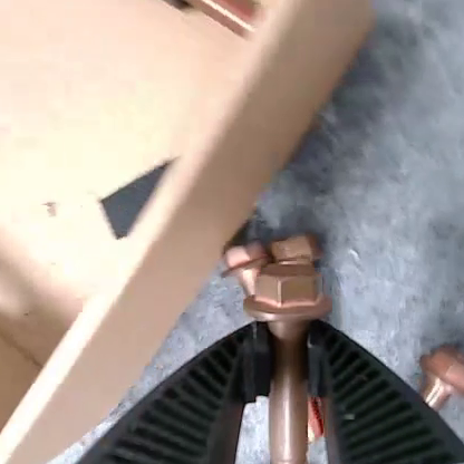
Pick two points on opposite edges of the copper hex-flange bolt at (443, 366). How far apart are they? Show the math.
Real size ≈ 1.5 cm
Edges: (437, 350), (453, 393)
Size in the image = √((453 - 437)² + (393 - 350)²) = 46 px
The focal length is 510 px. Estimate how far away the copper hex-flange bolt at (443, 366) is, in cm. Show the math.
Distance from the camera = focal length · real size / size in the image = 510 · 1.5 / 46 = 16.6 cm
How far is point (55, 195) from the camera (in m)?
0.204
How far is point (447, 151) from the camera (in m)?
0.169
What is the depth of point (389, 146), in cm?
17.3
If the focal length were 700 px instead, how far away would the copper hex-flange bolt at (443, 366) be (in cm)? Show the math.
Distance from the camera = focal length · real size / size in the image = 700 · 1.5 / 46 = 22.8 cm
